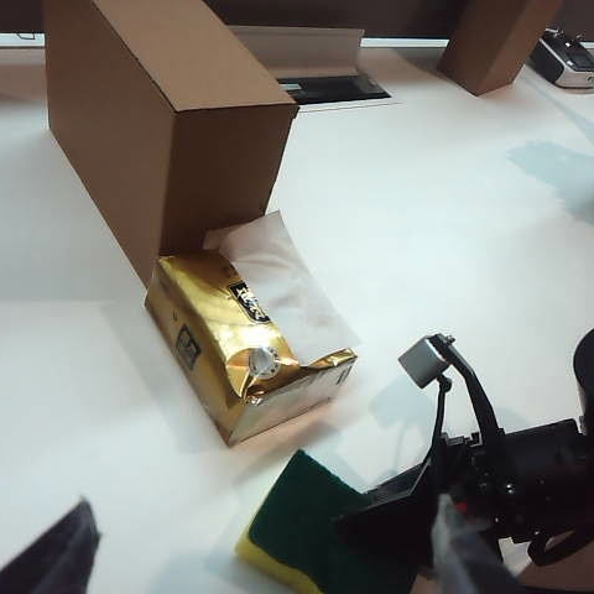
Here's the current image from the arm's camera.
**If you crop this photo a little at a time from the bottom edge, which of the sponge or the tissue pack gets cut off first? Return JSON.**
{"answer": "the sponge"}

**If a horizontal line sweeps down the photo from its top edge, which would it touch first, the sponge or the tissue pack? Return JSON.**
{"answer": "the tissue pack"}

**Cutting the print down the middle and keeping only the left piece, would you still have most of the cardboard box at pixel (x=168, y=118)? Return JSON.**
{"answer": "yes"}

